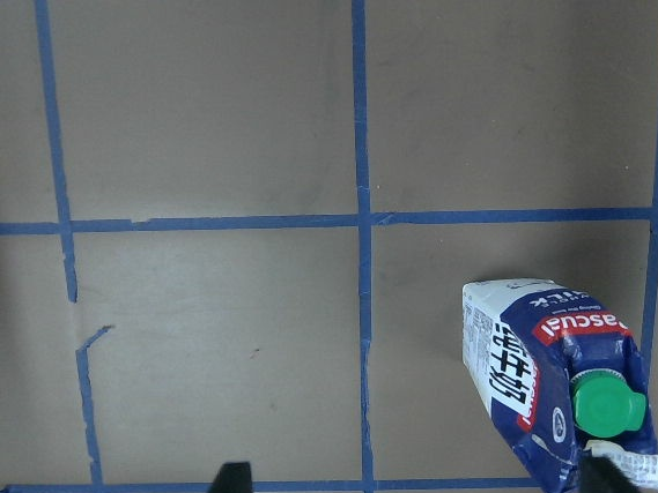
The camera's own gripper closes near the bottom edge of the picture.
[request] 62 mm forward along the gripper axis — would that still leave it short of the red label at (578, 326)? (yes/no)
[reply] yes
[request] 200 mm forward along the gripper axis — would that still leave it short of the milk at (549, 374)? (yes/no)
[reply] no
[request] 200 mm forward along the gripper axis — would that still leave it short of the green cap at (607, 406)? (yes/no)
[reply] no
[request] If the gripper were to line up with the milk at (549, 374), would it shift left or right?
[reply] right
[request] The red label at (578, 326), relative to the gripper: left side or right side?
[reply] right
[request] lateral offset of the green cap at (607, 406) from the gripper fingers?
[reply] right by 10.4 cm
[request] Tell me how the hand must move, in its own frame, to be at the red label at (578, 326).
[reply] right by 9.7 cm / up by 2.1 cm / forward by 12.7 cm
